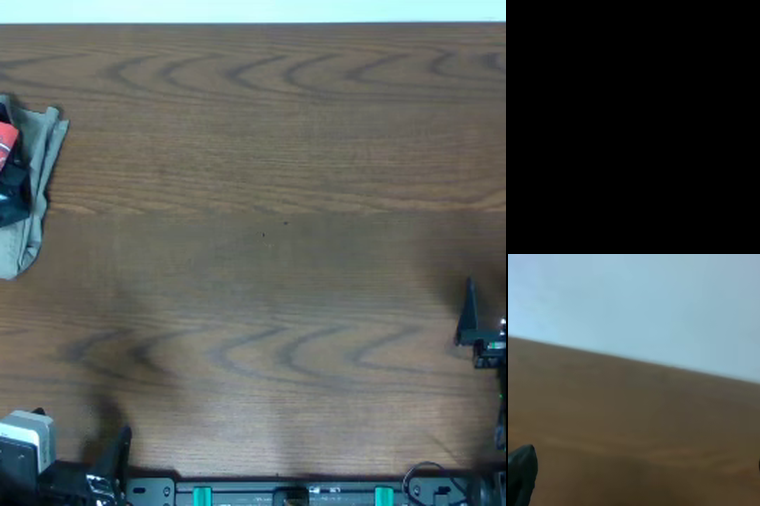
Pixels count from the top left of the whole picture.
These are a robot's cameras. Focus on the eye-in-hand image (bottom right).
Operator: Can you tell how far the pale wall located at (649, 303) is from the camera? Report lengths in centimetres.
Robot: 54.0
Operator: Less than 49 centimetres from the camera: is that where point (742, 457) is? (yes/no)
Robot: Yes
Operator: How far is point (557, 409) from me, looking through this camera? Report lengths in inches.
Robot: 15.3
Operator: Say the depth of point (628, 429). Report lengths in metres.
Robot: 0.378
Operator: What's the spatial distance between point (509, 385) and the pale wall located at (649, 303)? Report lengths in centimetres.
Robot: 34.5
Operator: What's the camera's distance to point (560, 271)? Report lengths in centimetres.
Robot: 52.0
